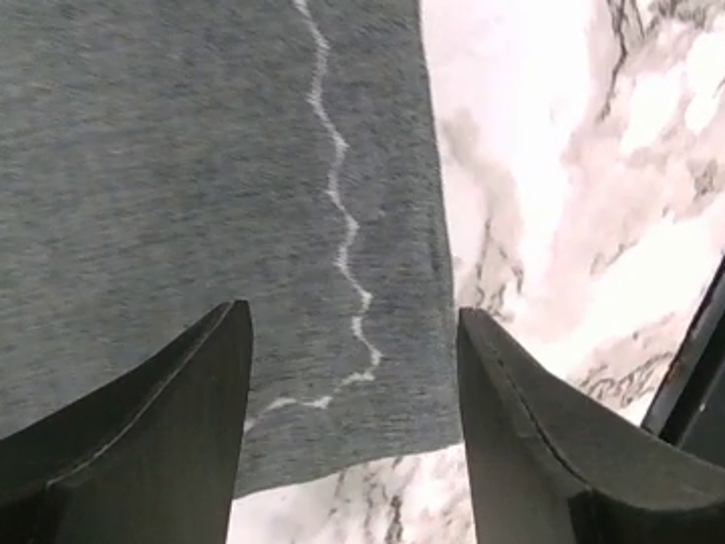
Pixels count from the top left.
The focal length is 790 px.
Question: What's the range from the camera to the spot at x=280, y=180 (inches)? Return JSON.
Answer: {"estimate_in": 7}

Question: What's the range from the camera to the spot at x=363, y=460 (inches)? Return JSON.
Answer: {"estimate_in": 9}

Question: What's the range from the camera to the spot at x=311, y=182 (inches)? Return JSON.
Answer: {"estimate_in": 7}

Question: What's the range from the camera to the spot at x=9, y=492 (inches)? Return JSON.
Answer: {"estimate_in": 3}

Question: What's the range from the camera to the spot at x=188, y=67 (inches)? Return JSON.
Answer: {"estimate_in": 7}

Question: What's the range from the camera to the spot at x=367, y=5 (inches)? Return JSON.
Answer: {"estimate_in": 7}

